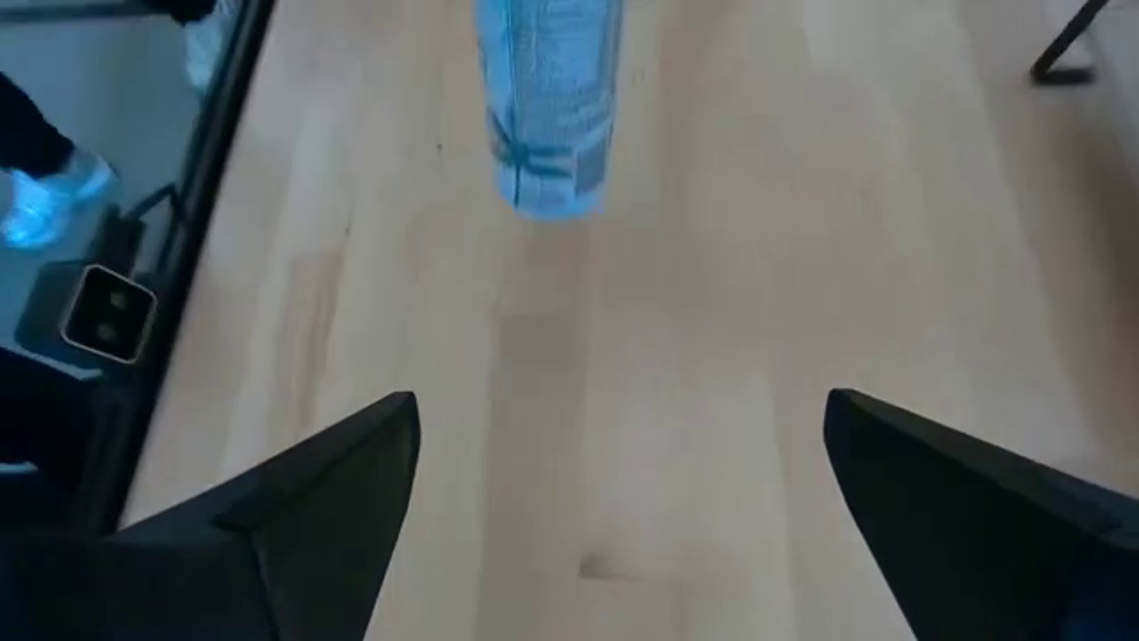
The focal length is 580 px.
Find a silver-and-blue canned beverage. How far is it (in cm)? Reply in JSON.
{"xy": [547, 38], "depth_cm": 21.1}
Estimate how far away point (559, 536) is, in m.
0.27
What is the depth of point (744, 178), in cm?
33.3
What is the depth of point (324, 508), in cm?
7.2
